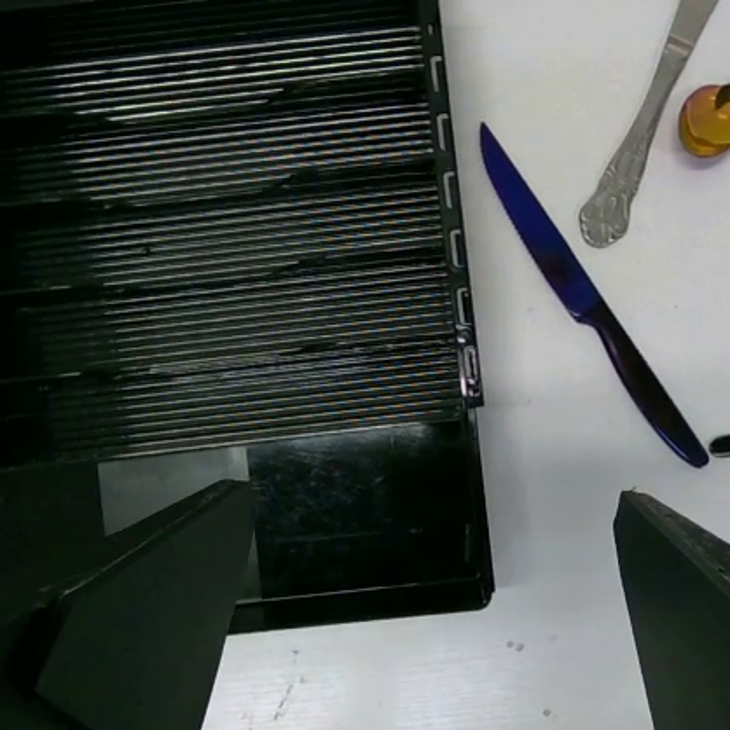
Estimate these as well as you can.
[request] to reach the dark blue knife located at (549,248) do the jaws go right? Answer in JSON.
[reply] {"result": true}
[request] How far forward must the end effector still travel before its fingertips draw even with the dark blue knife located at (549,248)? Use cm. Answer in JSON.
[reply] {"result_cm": 22.1}
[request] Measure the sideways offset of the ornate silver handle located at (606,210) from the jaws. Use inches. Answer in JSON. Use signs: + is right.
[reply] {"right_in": 3.3}
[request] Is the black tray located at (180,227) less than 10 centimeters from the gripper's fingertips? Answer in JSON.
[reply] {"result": false}
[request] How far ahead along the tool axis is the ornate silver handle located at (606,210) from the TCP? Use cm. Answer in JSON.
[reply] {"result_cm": 23.7}
